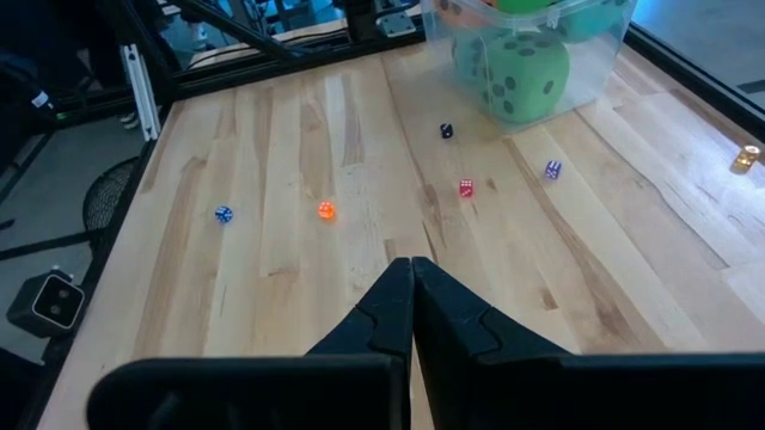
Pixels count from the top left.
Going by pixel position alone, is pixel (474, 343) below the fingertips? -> Yes.
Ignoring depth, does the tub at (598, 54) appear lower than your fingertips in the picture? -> No.
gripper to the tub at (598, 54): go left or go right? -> Right, I think.
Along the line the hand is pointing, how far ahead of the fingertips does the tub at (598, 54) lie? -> 36.9 cm or so.
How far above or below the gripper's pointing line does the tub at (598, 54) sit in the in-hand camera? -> Target offset 6.9 cm up.
